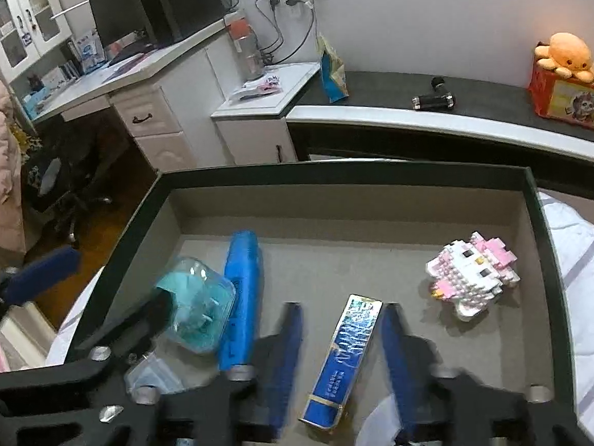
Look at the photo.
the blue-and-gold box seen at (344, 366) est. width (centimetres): 1.9
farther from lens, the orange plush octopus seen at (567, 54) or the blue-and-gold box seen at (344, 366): orange plush octopus
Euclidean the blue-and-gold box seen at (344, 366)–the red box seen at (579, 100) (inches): 40.0
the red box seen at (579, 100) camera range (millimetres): 689
